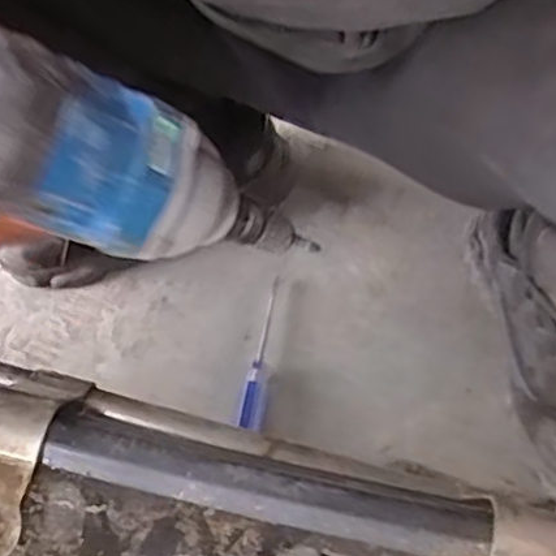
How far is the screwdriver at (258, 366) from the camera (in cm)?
63.3
